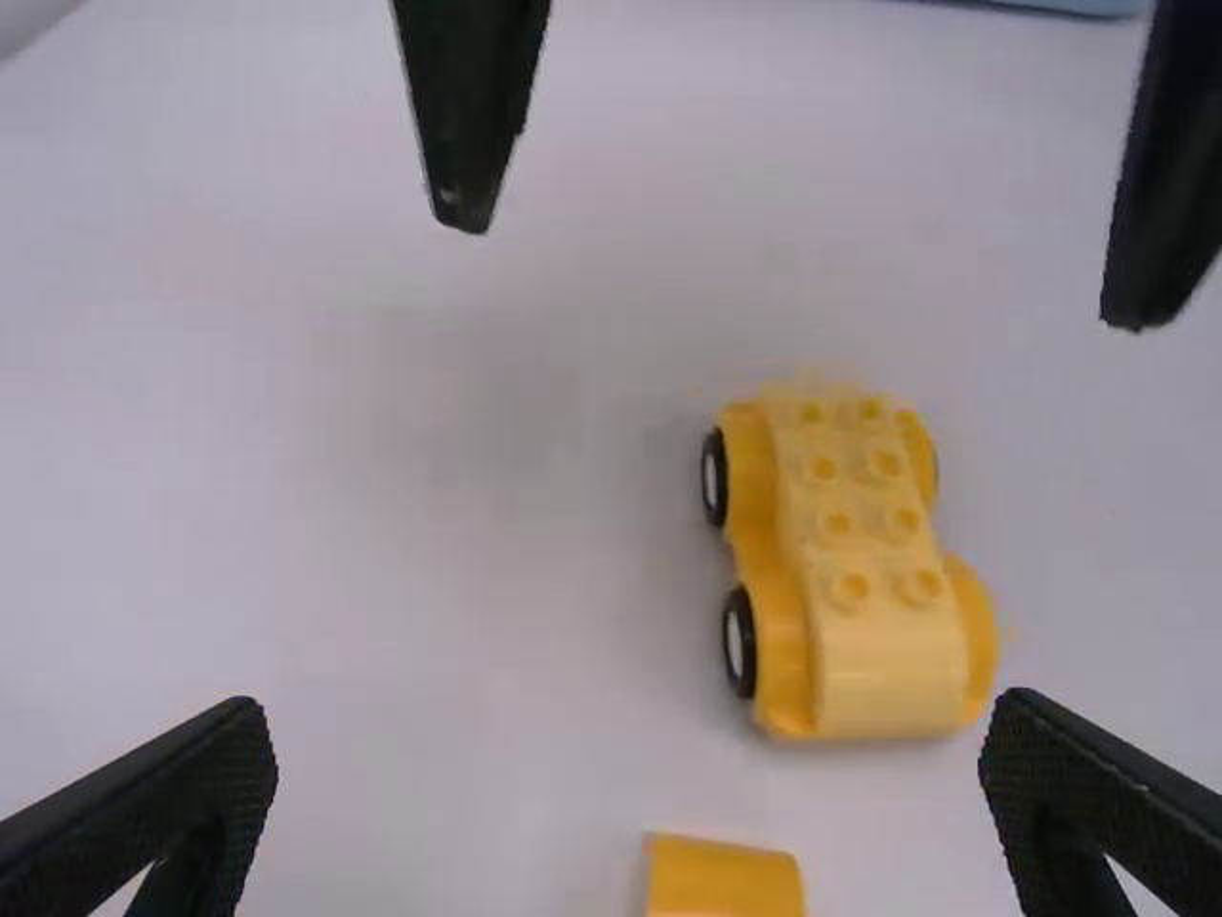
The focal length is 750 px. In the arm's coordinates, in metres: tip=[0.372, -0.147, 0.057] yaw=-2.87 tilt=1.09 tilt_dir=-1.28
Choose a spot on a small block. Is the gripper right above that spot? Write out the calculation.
Small block: pixel (722, 881)
Going straight down, the gripper lands at: (646, 847)
Gap right in the picture ≈ 0.016 m
Gap up in the picture ≈ -0.007 m
Picture right, in the arm's axes = (cos(yaw), sin(yaw)) = (cos(-2.87), sin(-2.87)) = (-0.963, -0.268)
Picture up, in the arm's axes = (-sin(yaw), cos(yaw)) = (0.268, -0.963)
Move = gap right × picture right + gap up × picture up = 0.016 × (-0.963, -0.268) + (-0.007) × (0.268, -0.963) = (-0.017, 0.002) m
Target = tip + move = (0.372, -0.147) + (-0.017, 0.002) = (0.355, -0.145) m
Distance to move = √((-0.017)² + 0.002²) = 0.017 m
Lined up (within 0.02 m)? 0.017 < 0.02, so yes
